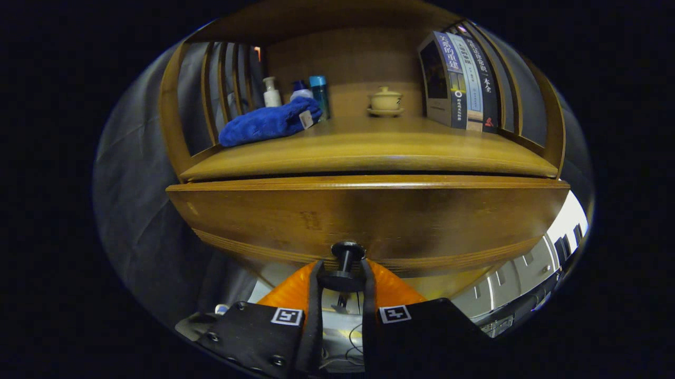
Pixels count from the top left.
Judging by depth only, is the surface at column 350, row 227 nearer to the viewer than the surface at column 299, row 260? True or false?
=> true
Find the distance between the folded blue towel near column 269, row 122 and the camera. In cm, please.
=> 22.6 centimeters
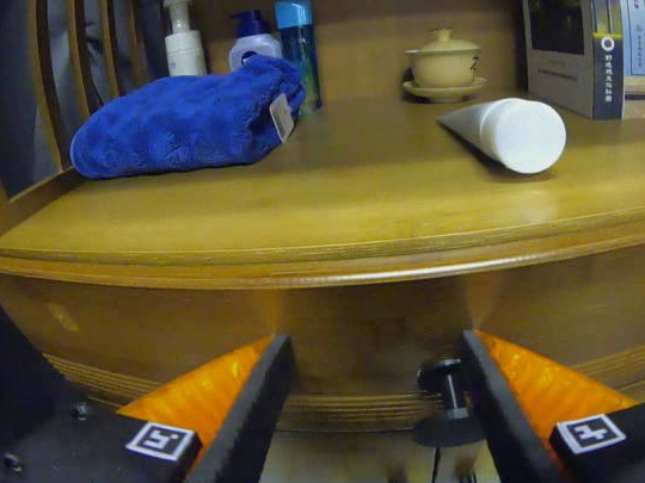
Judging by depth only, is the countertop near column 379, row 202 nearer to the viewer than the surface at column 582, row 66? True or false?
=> true
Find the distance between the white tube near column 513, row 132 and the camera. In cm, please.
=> 15.6 centimeters
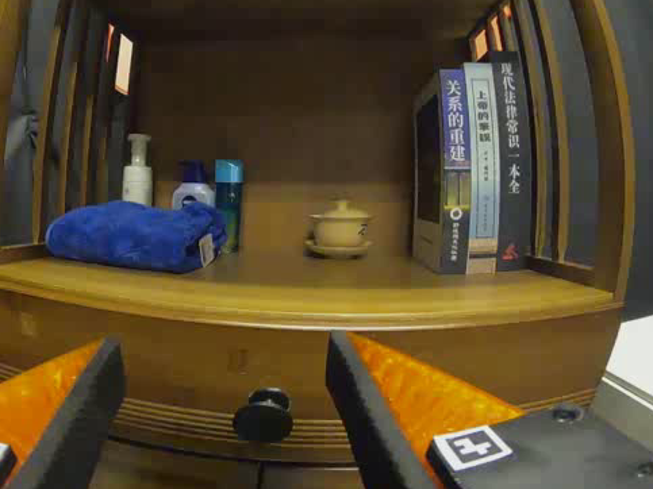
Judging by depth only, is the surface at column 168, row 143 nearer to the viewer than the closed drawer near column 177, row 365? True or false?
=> false
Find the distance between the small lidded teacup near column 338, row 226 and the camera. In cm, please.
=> 56.0 centimeters
